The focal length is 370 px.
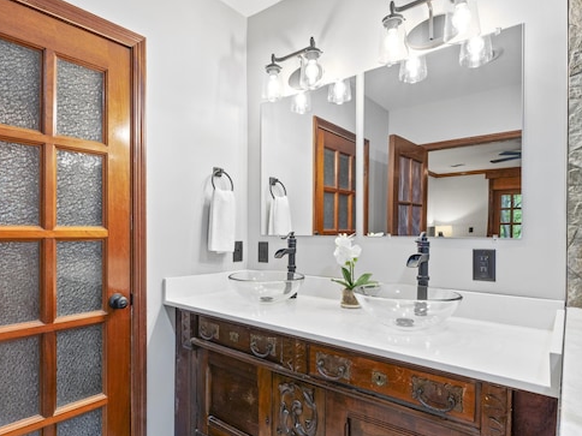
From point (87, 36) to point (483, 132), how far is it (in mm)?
1600

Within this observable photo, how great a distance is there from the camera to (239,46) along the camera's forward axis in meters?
2.15

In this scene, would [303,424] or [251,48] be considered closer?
[303,424]

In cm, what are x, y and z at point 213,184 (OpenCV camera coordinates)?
(-41, -18, 194)

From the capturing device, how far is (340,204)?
1.81 metres

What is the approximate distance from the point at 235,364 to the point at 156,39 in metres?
1.49

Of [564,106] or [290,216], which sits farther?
[290,216]

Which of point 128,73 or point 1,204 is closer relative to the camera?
point 1,204

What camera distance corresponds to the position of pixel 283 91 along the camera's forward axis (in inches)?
80.2

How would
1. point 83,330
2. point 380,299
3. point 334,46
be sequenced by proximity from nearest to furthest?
point 380,299, point 83,330, point 334,46

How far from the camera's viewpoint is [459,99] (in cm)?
151

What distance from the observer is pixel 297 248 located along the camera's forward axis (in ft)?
6.40

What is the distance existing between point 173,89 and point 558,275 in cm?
175

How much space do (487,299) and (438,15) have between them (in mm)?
1154

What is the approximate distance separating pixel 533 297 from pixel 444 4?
1.18 meters

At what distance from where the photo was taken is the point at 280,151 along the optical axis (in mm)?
2040

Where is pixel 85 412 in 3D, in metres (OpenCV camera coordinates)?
(-0.81, 0.77, 1.41)

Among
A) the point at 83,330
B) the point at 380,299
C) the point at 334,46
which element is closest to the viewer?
the point at 380,299

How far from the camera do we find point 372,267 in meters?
1.70

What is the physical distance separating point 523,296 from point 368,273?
0.59 metres

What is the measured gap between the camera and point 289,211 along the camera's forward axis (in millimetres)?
1987

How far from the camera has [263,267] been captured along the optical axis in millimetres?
2083

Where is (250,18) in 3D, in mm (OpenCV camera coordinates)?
(-237, -1159, 2173)
